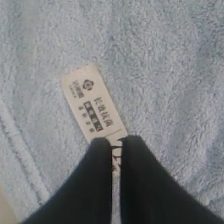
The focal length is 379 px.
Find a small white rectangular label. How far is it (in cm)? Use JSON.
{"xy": [87, 99], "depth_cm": 19.1}
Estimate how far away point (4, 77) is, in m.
0.19
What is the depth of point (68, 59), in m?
0.19
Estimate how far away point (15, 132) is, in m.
0.20
